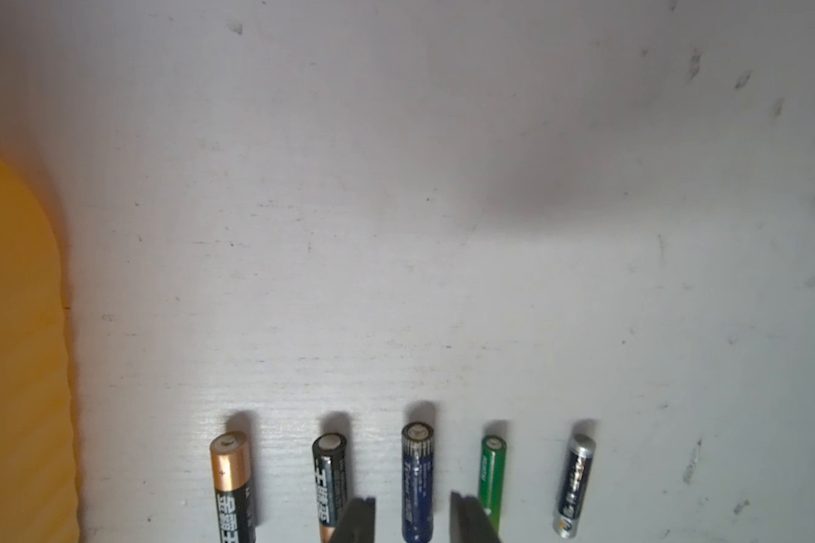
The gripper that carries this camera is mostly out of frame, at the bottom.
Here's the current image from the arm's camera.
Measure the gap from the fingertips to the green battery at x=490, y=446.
around 7.8 centimeters
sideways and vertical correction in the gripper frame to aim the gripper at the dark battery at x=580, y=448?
right: 6.9 centimeters, down: 4.1 centimeters
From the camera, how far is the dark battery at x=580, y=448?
around 16.6 centimeters
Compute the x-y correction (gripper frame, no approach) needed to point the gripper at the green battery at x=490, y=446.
right: 3.3 centimeters, down: 4.0 centimeters
